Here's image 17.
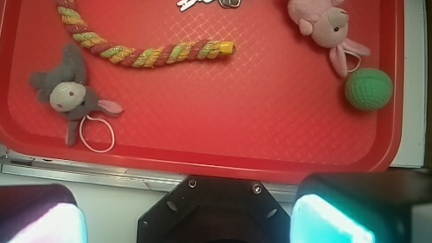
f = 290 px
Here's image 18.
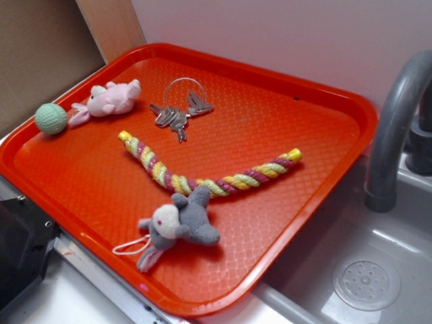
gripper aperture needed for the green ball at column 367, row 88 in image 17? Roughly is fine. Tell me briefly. Width-wise, the green ball at column 367, row 88 in image 17 comes in at 4 cm.
